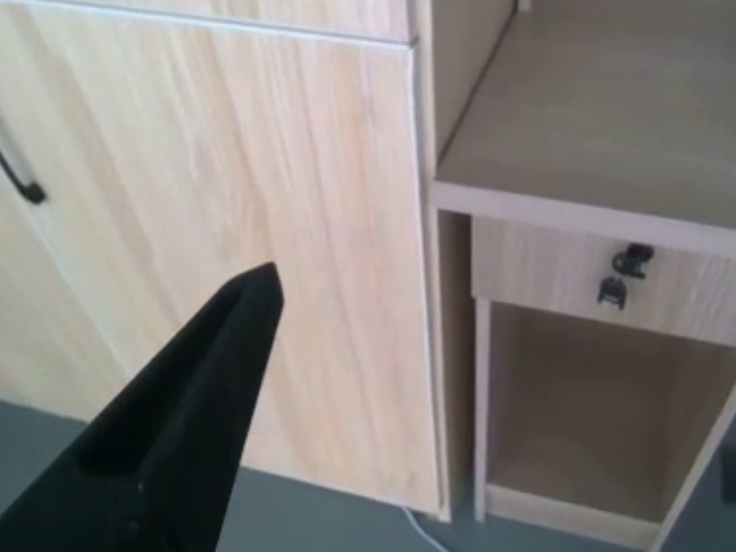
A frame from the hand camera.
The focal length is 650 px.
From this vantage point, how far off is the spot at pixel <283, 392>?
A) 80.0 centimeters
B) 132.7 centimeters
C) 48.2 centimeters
A) 80.0 centimeters

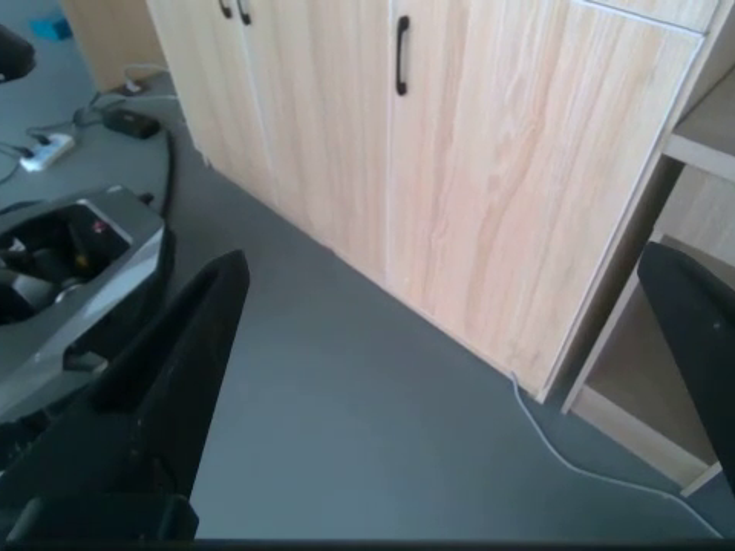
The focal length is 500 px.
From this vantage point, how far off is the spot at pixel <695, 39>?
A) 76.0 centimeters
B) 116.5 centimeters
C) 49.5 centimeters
C) 49.5 centimeters

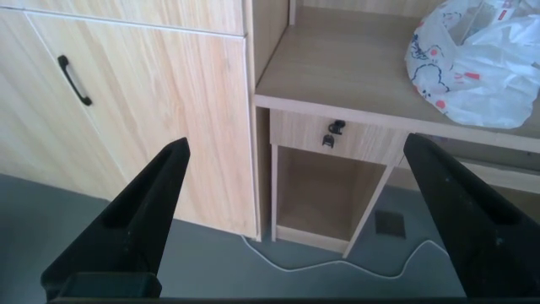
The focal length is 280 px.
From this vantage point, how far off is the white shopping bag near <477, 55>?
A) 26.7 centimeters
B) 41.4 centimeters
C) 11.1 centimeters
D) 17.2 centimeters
B) 41.4 centimeters

